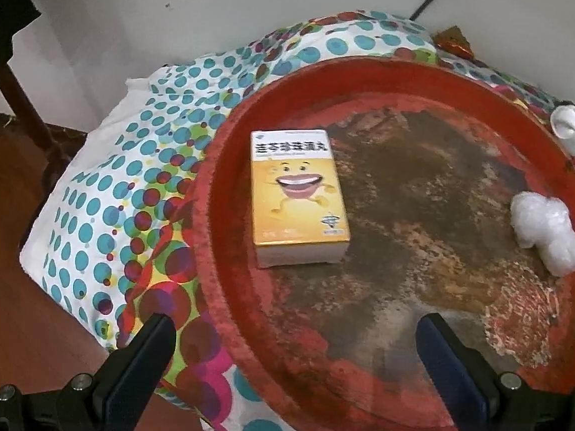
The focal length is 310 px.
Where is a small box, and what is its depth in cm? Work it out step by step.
Location: (298, 207)
Opposite edges: (252, 199), (340, 193)
Span in pixels = √((340 − 252)² + (199 − 193)²) = 88 px
Real span ≈ 5.1 cm
Distance = focal length × real span ÷ span in pixels = 310 × 5.1 ÷ 88 = 18.0 cm
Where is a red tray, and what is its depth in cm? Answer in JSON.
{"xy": [432, 153], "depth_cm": 23.7}
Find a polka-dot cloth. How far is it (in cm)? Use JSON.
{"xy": [109, 244], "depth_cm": 31.7}
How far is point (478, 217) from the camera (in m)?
0.207
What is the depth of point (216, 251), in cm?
15.5
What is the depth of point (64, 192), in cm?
36.7
